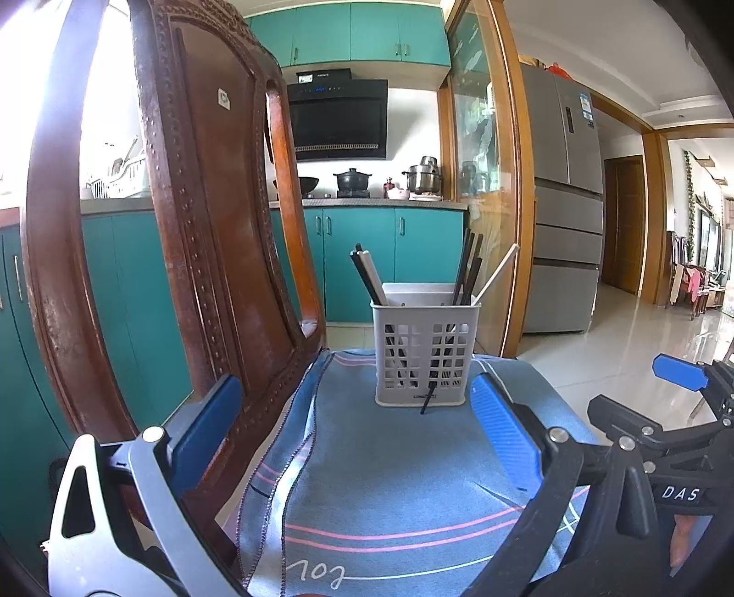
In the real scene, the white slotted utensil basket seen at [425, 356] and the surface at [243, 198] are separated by 29.6 cm, point to point.
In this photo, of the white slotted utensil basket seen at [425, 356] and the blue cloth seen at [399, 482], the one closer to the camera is the blue cloth.
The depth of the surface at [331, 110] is 162.5 cm.
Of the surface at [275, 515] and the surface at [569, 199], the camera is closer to the surface at [275, 515].
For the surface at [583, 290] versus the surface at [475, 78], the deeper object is the surface at [583, 290].
